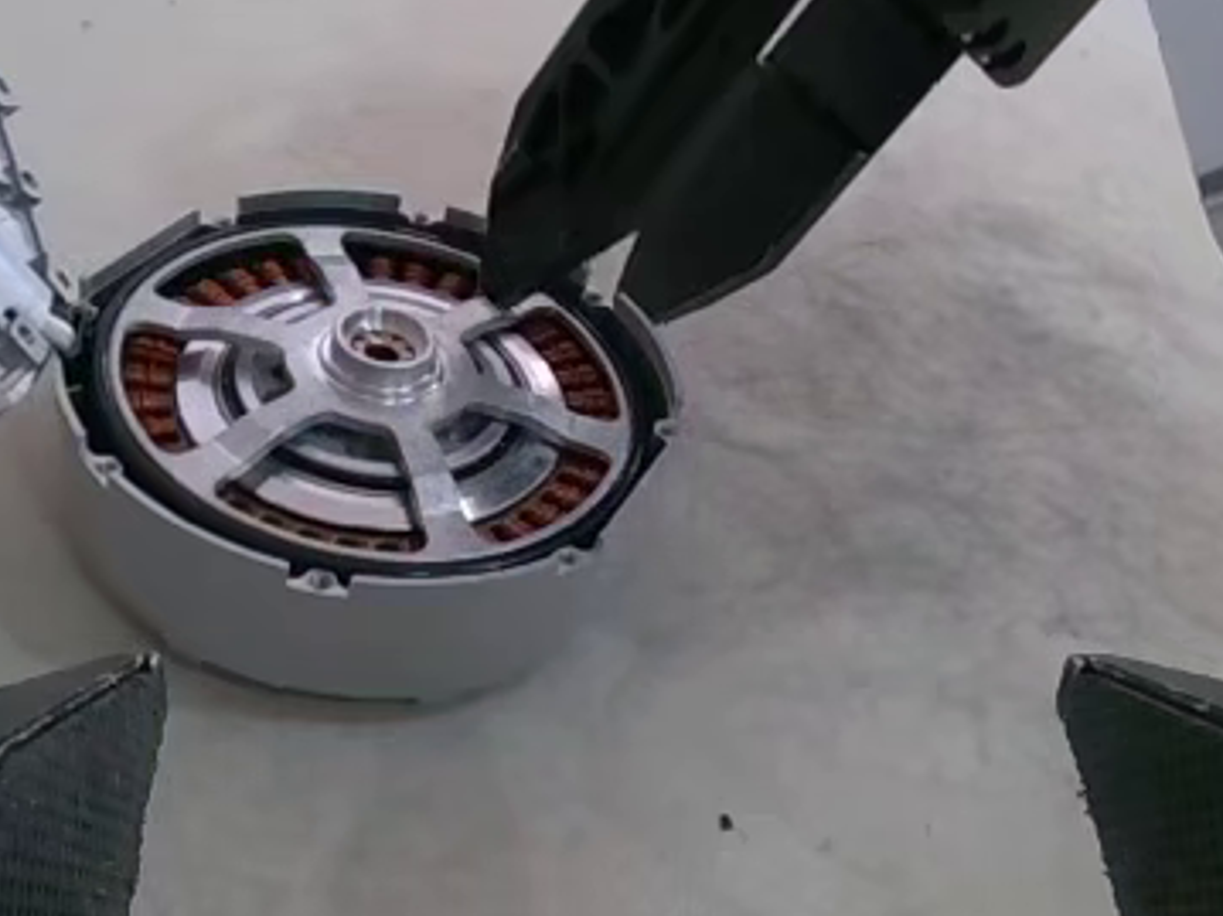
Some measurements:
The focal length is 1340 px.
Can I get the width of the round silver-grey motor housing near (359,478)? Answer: About 9.1 cm across.
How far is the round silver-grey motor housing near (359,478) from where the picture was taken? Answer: About 20.6 cm from the camera.
